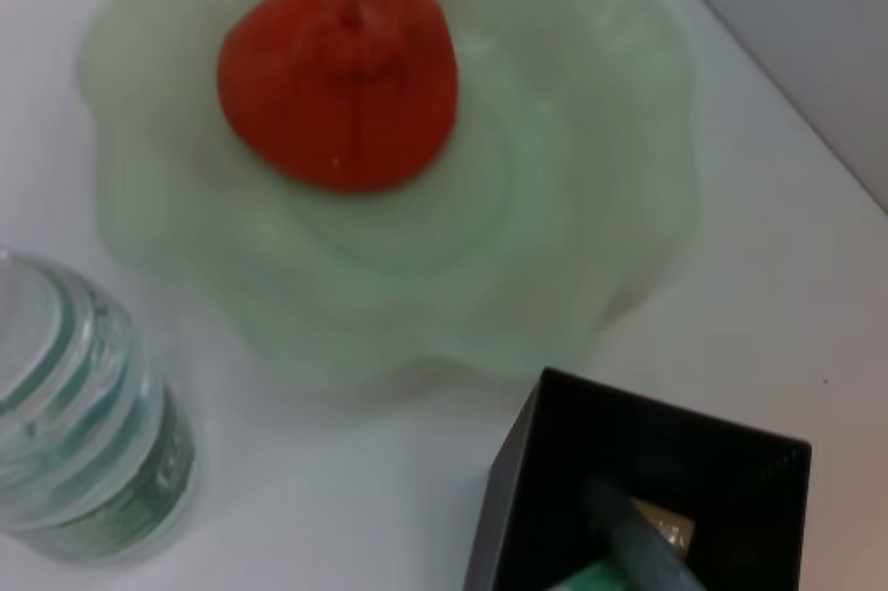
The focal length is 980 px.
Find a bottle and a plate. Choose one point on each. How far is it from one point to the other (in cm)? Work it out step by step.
Bottle: at (77, 427), depth: about 22.4 cm
Plate: at (596, 137), depth: about 40.0 cm
Difference across the image: about 15.5 cm
Depth difference = 40.0 - 22.4 = 17.6 cm
Total distance = sqrt(difference across the image^2 + depth difference^2) = sqrt(15.5^2 + 17.6^2) = 23.5 cm
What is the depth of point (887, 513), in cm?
36.0
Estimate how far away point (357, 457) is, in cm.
34.3
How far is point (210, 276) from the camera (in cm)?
36.5
